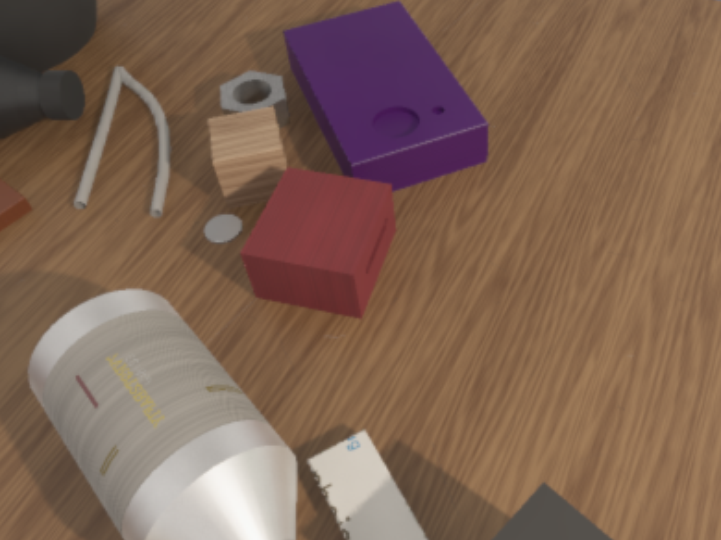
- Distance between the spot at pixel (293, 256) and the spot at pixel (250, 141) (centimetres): 8.7
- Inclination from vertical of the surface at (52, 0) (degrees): 6
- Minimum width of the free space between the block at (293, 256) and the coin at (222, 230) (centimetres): 2.6
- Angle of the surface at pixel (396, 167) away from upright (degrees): 0
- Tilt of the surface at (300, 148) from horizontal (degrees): 0
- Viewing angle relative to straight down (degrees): 39
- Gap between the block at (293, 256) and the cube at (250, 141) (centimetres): 1.4
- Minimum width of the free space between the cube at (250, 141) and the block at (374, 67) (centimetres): 2.7
